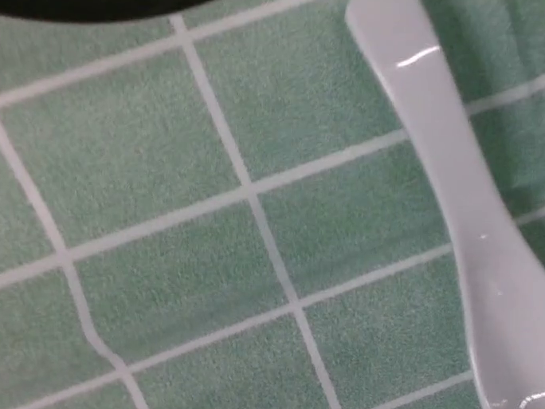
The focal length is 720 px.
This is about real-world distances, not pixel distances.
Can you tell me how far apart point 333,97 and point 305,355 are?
7.1cm

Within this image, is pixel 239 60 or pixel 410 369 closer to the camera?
pixel 239 60

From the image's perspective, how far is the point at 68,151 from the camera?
180 mm

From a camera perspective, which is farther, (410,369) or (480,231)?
(410,369)

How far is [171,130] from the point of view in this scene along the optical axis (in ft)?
0.593

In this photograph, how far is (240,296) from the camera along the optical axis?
0.631 feet

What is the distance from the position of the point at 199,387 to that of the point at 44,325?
0.142 feet

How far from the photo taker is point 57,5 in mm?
122

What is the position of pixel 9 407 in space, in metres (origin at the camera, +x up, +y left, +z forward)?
(-0.053, 0.068, 0.196)

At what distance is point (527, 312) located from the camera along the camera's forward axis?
189 mm

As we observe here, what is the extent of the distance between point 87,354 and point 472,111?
119 millimetres

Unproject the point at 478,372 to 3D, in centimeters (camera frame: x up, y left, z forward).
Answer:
(-4.6, -5.6, 19.2)

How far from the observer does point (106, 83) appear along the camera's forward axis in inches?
6.97

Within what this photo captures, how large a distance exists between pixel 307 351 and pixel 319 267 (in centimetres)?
2.5

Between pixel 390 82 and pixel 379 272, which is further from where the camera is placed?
pixel 379 272

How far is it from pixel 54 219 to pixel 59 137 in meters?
0.021

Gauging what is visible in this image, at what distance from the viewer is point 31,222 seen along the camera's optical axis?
0.606 feet

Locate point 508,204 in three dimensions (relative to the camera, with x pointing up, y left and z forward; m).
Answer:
(0.000, -0.064, 0.192)

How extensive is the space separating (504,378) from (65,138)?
131mm

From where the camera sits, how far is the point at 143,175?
0.602 feet

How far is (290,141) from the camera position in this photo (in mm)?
184
